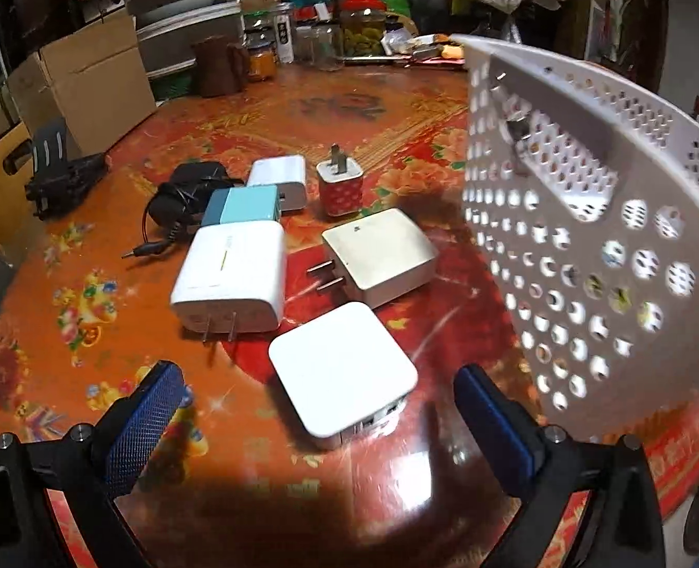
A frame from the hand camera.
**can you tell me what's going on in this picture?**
a gripper is reaching over a shiny red and orange flowery table with a bunch of plug-in chargers, a holey container beside them, and a box and jars further back.

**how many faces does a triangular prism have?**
five faces

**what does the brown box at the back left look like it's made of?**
it looks like it's made of cardboard.

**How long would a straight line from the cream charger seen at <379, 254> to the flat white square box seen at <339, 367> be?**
Approximately 7 cm

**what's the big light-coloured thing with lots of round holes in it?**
a plastic basket

